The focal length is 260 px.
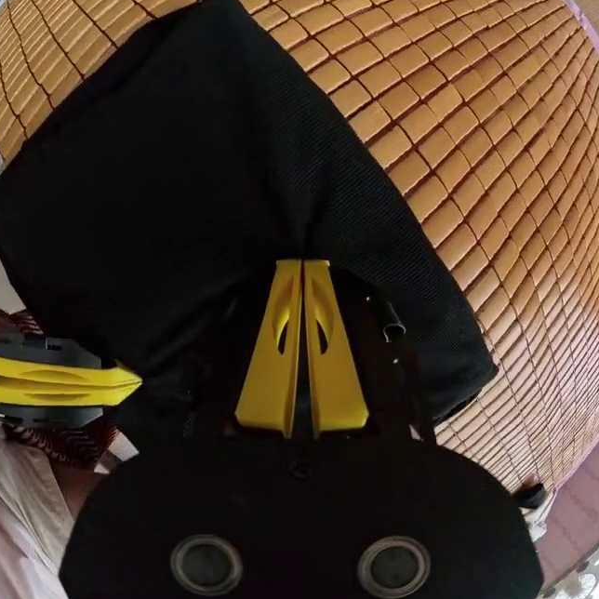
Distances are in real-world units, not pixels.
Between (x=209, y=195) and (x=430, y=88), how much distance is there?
6.68 inches

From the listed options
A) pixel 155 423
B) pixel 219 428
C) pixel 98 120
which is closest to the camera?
pixel 219 428

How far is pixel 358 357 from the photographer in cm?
7.8

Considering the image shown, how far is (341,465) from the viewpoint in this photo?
0.05 m

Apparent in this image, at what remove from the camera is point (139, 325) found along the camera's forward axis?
150 millimetres

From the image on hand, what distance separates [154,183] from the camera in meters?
0.13

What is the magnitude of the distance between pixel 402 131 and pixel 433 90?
0.161 feet

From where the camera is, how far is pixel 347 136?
0.12 m

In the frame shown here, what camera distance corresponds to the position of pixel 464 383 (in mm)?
167

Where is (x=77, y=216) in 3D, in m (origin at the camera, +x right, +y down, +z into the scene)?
(-0.145, -0.048, 0.127)

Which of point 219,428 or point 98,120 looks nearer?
point 219,428

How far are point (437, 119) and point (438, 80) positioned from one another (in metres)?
0.04

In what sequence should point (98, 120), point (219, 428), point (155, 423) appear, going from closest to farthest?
point (219, 428)
point (98, 120)
point (155, 423)

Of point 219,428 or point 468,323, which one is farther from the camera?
point 468,323

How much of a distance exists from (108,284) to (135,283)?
0.02 metres

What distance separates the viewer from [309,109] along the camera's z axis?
11.6cm

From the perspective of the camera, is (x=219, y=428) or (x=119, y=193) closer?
(x=219, y=428)

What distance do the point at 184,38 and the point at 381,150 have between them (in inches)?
5.90

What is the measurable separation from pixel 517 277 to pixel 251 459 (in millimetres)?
225

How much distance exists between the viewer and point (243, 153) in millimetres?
126

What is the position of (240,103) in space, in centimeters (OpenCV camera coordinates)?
(-3.4, -10.8, 11.7)

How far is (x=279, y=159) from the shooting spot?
12.4 cm

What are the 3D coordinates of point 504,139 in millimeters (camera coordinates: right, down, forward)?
(165, -119, 142)
